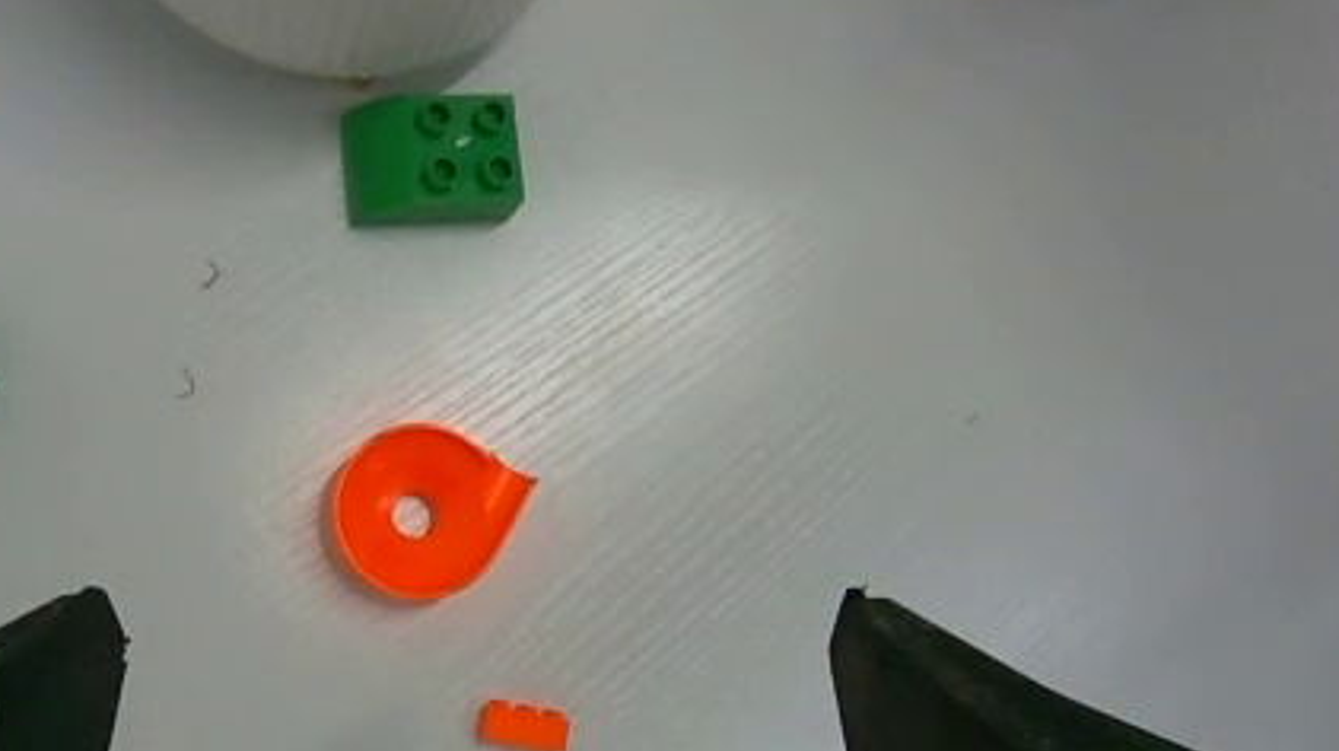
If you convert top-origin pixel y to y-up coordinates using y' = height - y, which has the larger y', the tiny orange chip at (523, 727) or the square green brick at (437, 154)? the square green brick
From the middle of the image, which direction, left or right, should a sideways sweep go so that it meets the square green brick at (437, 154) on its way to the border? left
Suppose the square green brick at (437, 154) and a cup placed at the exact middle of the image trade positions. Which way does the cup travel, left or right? left
